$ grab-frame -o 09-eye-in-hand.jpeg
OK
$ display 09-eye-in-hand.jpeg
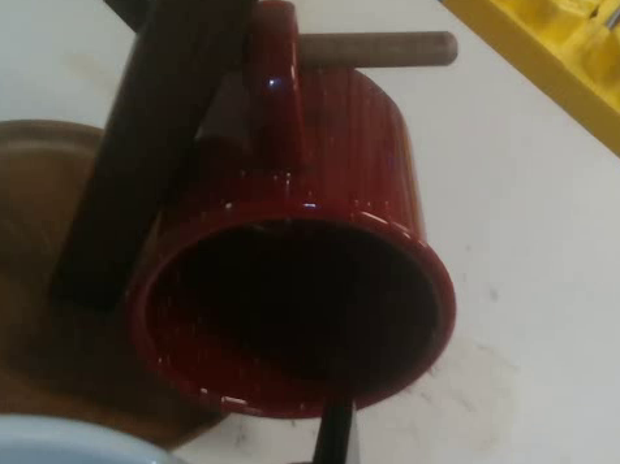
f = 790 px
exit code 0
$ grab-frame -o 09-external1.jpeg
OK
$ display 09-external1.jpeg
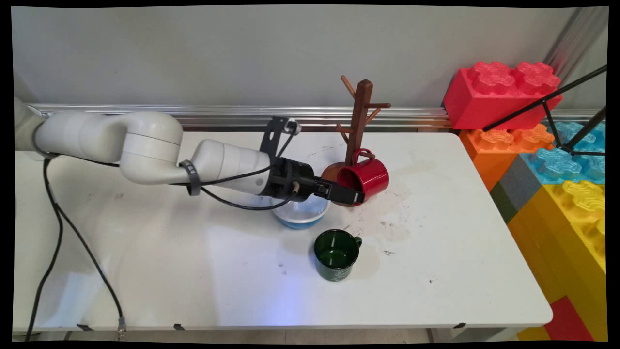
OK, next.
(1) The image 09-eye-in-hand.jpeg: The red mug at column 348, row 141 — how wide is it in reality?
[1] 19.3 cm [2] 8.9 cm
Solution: [2]
